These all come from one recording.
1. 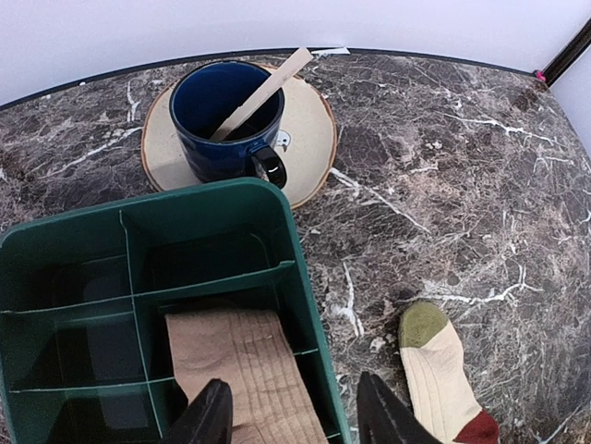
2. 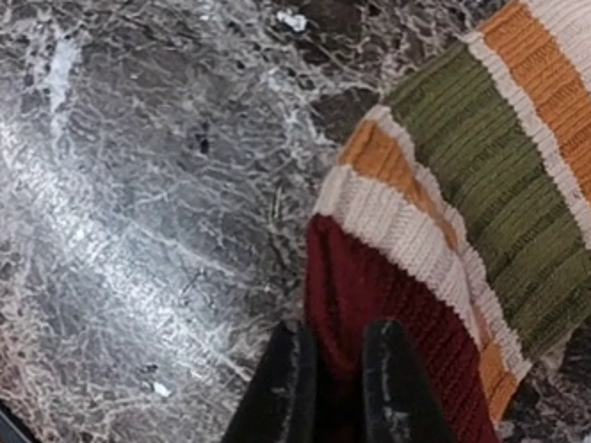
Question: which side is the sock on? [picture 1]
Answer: right

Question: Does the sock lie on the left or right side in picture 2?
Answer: right

